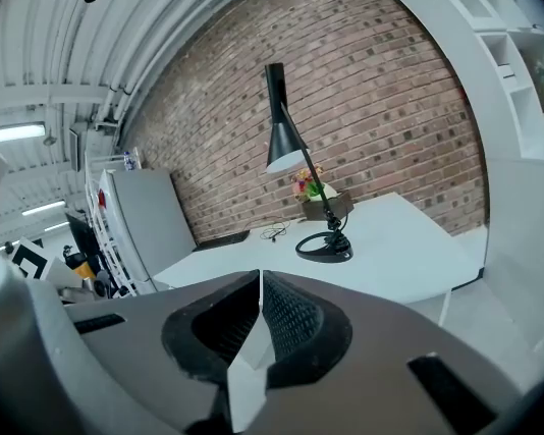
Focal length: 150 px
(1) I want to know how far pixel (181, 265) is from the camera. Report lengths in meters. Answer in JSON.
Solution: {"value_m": 0.791}
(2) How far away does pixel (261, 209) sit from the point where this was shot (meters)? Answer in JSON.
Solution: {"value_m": 0.975}
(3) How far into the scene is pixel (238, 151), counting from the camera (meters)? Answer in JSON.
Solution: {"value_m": 0.900}
